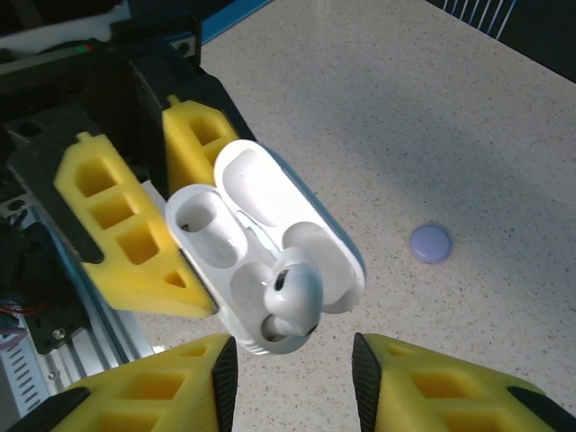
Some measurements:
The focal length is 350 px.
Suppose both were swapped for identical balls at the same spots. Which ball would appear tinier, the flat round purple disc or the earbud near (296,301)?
the flat round purple disc
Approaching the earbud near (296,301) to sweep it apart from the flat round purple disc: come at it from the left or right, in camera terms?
right
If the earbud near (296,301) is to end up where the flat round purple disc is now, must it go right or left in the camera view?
right
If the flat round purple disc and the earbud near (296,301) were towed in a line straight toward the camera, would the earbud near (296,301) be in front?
yes
